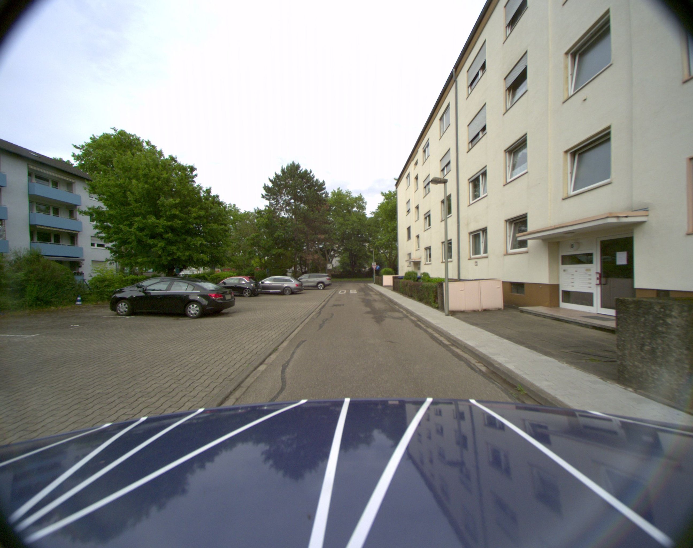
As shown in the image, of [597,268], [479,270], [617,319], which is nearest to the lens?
[617,319]

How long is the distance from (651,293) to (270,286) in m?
19.2

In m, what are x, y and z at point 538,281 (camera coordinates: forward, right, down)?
(7.97, 6.25, 0.16)

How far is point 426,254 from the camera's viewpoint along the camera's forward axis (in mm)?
20220

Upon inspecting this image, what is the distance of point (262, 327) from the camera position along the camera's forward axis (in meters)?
7.98

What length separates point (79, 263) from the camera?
26119 mm

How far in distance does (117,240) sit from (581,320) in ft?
71.5

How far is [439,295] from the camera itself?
29.0 ft

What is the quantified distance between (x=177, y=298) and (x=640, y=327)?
1160 cm

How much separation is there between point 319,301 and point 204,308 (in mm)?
6734

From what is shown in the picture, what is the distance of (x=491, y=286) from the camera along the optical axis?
844 cm

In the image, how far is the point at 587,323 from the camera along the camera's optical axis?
594cm

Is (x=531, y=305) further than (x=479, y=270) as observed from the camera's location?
No

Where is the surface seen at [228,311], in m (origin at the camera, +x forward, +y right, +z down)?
(9.90, -4.86, 1.40)

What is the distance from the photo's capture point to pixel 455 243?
14.2 m

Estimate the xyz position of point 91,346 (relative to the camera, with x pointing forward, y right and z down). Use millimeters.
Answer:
(5977, -6310, 1704)

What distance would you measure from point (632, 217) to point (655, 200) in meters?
0.44

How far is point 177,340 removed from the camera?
6444 mm

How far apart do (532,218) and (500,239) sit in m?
1.86

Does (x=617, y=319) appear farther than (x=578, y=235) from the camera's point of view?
No

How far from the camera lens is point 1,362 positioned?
15.9 feet

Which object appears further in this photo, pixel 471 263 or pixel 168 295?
pixel 471 263

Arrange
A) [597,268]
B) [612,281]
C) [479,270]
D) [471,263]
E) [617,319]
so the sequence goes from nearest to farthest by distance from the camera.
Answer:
[617,319] < [597,268] < [612,281] < [479,270] < [471,263]
